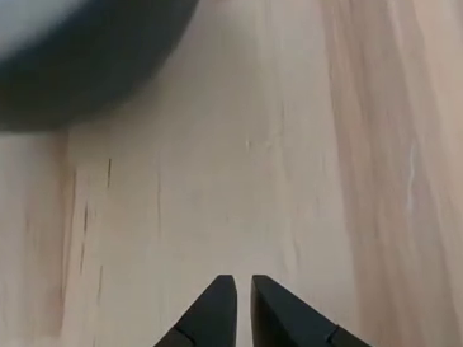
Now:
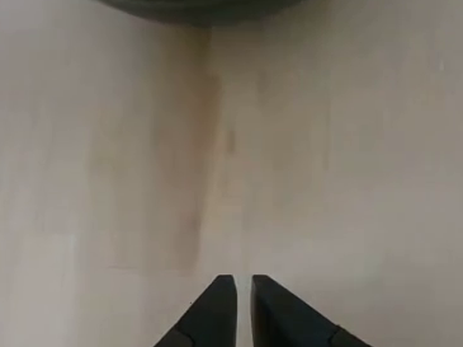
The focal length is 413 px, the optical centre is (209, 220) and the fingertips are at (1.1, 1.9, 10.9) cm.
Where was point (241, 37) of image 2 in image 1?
[92, 130]
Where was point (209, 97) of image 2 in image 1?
[67, 182]
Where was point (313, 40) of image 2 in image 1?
[148, 125]
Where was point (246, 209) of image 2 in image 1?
[102, 274]
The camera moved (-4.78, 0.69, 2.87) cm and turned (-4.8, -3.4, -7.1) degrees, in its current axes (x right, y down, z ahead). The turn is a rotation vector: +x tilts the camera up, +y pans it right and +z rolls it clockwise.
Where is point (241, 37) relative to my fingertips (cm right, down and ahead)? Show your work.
Same point in image 1: (92, 130)
Lens distortion: small
Corrected for the turn = (92, 130) rotated by (4.8, 3.4, 7.1) degrees = (130, 82)
Shift in x = 130 - 241 = -111 px
Pixels from centre = 130 - 209 = -79 px
Depth = (focal length * move right - pixels from centre * move ahead) / shift = (413 * (-4.78) - (-79) * 2.87) / (-111) = (-1974.14 - (-226.73)) / (-111) = -1747.41 / (-111) = 15.7 cm
Right of the camera = (x - centre x) * depth / focal length = (241 - 209) * 15.7 / 413 = 1.2 cm
Down from the camera = (y - centre y) * depth / focal length = (37 - 220) * 15.7 / 413 = -7.0 cm
From the fingertips = (right, down, depth) - fingertips = (1.2, -7.0, 15.7) - (1.1, 1.9, 10.9) = (0.1, -8.9, 4.8) cm
Between the fingers? no
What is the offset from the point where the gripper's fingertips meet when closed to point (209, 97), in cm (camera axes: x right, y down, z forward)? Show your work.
Same point in image 1: (67, 182)
Lens distortion: small
Corrected for the turn = (67, 182) rotated by (4.8, 3.4, 7.1) degrees = (100, 132)
Shift in x = 100 - 209 = -109 px
Pixels from centre = 100 - 209 = -109 px
Depth = (focal length * move right - pixels from centre * move ahead) / shift = (413 * (-4.78) - (-109) * 2.87) / (-109) = (-1974.14 - (-312.83)) / (-109) = -1661.31 / (-109) = 15.2 cm
Right of the camera = (x - centre x) * depth / focal length = (209 - 209) * 15.2 / 413 = 0.0 cm
Down from the camera = (y - centre y) * depth / focal length = (97 - 220) * 15.2 / 413 = -4.5 cm
From the fingertips = (right, down, depth) - fingertips = (0.0, -4.5, 15.2) - (1.1, 1.9, 10.9) = (-1.1, -6.4, 4.3) cm
Between the fingers? no
